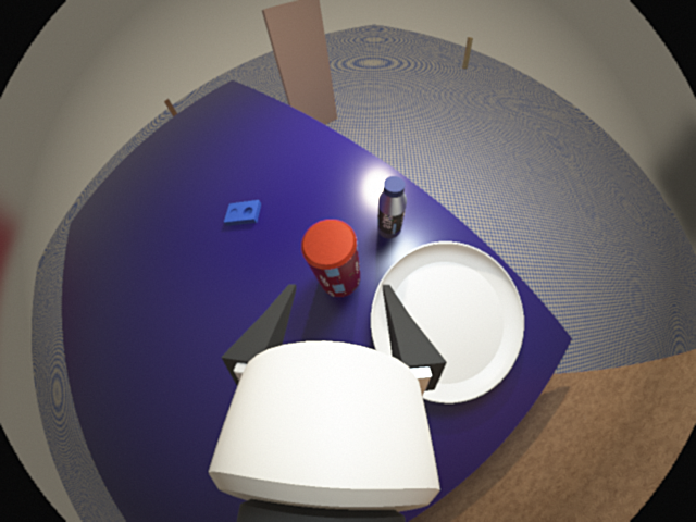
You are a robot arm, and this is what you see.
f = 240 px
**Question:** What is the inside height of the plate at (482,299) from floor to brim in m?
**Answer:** 0.023 m

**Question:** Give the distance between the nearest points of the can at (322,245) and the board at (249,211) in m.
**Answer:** 0.174 m

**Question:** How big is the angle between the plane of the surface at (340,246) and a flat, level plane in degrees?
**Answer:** 0°

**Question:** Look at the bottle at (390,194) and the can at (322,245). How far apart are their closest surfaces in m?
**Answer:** 0.070 m

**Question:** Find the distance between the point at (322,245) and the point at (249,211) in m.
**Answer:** 0.265 m

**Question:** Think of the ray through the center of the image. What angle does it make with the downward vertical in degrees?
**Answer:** 25°

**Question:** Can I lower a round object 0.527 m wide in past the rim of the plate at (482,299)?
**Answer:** no

